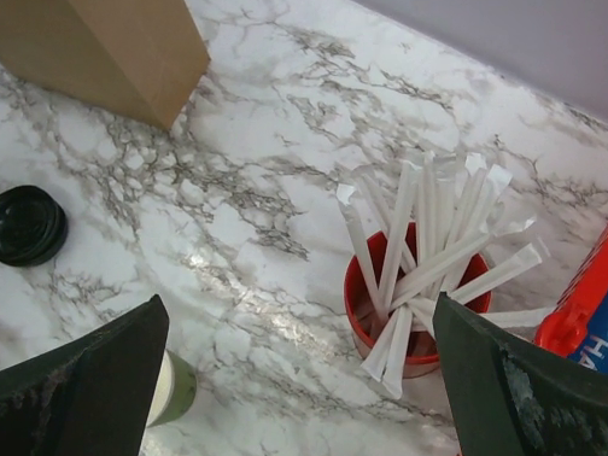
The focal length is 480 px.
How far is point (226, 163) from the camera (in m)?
0.575
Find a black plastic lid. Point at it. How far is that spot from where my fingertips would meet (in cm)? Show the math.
Where the fingertips would meet: pixel (298, 312), depth ≈ 14.9 cm
Black plastic lid: pixel (23, 226), depth ≈ 54.3 cm
Ahead = object depth − fingertip depth = 54.3 − 14.9 = 39.4 cm
Right of the fingertips ≈ -33.5 cm
Down from the fingertips ≈ -4.7 cm
Distance = √(ahead² + right² + down²) = √(39.4² + (-33.5)² + (-4.7)²) = 51.9 cm
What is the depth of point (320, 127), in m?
0.579
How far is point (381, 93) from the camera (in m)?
0.587
